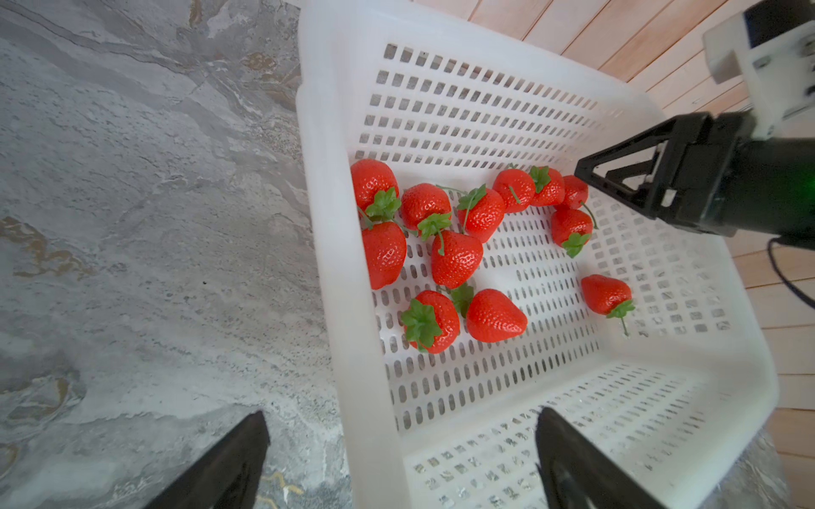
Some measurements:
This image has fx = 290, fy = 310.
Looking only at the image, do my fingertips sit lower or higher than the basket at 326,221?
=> lower
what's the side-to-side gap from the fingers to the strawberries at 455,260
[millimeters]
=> right by 39 millimeters
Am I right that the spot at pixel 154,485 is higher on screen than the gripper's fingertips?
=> no
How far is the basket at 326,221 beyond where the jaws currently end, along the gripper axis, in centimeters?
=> 3.5 centimeters
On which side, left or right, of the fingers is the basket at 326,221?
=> left
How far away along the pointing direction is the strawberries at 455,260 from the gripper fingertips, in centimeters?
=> 11.9 centimeters
